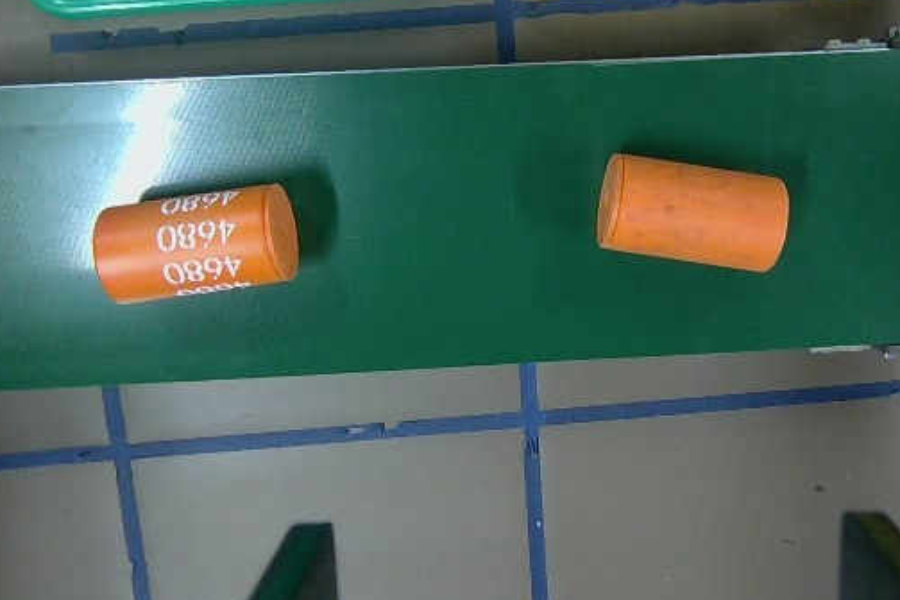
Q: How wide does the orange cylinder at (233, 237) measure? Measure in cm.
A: 4.6
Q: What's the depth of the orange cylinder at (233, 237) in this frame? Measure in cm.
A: 37.9
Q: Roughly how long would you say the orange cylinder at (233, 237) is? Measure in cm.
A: 9.0
